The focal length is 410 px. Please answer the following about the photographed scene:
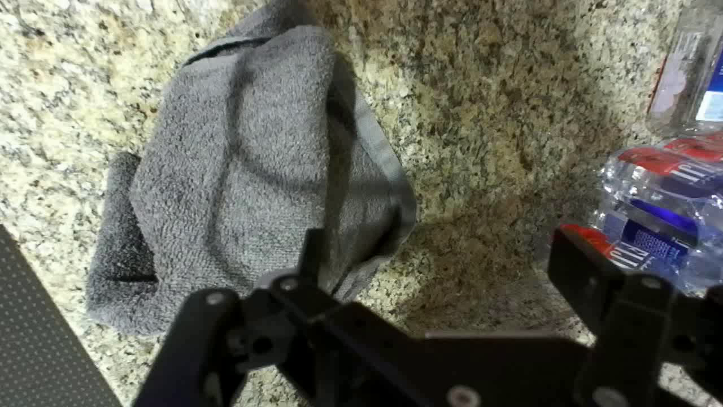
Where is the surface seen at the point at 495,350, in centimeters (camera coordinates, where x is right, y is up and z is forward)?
(2.9, -3.3, 9.2)

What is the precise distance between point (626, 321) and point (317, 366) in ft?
0.231

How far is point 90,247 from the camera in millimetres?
381

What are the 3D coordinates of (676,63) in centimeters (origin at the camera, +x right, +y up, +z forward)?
(36.3, 16.3, 48.1)

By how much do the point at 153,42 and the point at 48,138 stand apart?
4.61 inches

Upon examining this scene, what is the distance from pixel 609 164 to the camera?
0.508 meters

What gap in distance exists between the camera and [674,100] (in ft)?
1.639

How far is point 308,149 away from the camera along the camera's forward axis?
10.12 inches

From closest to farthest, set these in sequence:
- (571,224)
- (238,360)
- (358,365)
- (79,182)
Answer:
(358,365) < (238,360) < (79,182) < (571,224)

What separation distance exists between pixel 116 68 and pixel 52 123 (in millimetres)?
69

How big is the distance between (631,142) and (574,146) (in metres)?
0.083

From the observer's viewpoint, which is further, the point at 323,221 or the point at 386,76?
the point at 386,76

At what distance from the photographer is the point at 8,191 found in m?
0.345

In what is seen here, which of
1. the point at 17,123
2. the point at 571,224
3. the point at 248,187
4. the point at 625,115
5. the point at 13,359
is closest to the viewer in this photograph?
the point at 248,187

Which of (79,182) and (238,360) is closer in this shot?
(238,360)

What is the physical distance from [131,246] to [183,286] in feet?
0.220

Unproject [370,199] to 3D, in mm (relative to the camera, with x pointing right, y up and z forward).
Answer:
(6, 4, 342)

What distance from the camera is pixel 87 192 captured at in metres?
0.361

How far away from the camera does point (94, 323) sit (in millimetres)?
413

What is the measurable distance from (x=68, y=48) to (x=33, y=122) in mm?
67

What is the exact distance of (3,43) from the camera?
30.6 centimetres

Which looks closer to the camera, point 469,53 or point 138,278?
point 138,278

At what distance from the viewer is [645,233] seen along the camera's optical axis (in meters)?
0.466
